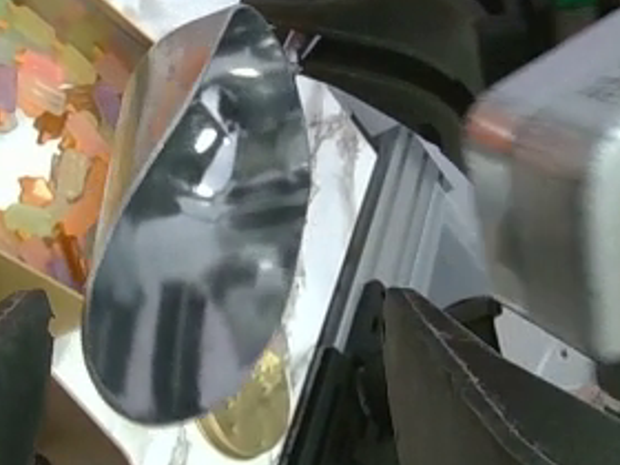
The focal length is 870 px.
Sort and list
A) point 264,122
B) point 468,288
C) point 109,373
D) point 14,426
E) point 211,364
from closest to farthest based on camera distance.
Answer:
point 14,426, point 109,373, point 211,364, point 264,122, point 468,288

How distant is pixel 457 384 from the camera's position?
101mm

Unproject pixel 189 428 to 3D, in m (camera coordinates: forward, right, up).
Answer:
(0.515, -0.072, -0.116)

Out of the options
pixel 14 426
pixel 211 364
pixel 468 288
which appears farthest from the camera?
pixel 468 288

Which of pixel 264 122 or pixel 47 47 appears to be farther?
pixel 47 47

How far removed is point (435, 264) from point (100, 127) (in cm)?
41.8

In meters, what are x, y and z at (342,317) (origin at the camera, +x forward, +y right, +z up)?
(0.684, 0.024, -0.066)

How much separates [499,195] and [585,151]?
0.018 m

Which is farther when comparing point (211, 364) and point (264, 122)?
point (264, 122)

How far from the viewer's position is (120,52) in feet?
1.706

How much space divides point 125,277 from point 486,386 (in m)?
0.079

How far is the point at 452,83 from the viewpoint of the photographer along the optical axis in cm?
21.3

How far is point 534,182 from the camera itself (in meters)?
0.121

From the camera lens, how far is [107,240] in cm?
15.6

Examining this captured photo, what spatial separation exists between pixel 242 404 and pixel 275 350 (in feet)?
0.220

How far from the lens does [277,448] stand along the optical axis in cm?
57.5

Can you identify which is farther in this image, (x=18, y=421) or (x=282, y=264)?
(x=282, y=264)

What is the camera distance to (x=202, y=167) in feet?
0.588

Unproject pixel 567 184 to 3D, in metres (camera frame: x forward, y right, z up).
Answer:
(0.116, 0.034, 0.006)

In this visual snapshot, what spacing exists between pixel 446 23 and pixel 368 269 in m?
0.558

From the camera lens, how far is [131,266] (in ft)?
0.524

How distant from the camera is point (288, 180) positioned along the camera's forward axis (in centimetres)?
20.6

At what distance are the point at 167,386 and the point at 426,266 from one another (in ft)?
2.209
